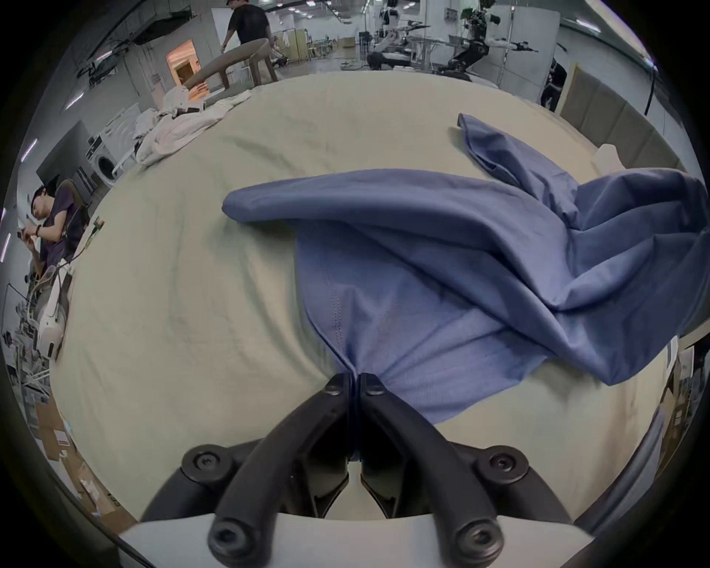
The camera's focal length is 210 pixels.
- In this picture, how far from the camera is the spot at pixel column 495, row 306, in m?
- 0.117 m.
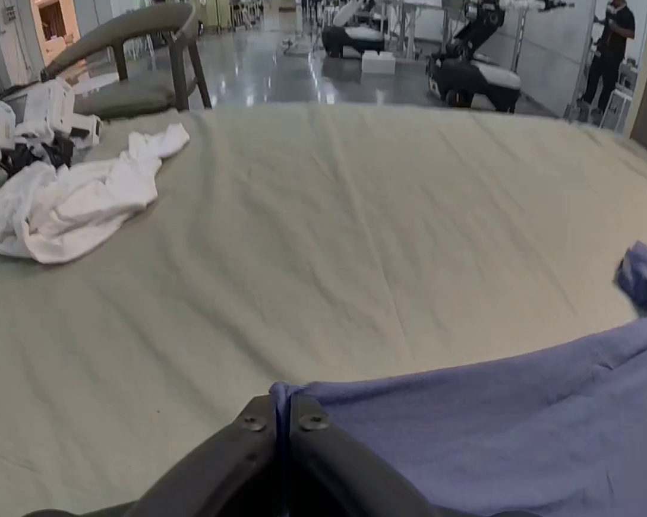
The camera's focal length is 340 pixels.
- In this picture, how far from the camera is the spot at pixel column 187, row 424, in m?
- 0.220 m.
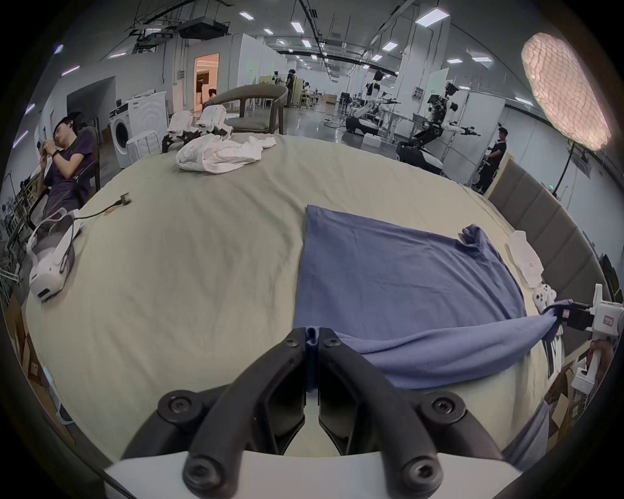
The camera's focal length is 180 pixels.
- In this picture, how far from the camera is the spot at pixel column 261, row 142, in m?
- 0.634 m.
